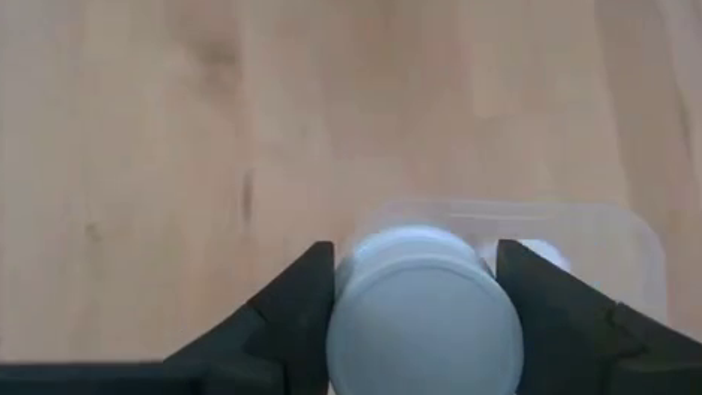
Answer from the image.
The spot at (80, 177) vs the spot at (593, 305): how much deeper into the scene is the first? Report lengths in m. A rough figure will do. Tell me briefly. Depth difference is 0.20m.
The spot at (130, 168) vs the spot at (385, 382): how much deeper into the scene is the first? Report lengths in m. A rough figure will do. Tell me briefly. Depth difference is 0.19m.
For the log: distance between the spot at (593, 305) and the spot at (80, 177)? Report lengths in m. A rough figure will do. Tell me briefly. Just about 0.28m.
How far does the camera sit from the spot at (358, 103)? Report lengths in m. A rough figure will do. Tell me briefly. The camera is 0.30m from the spot at (358, 103).
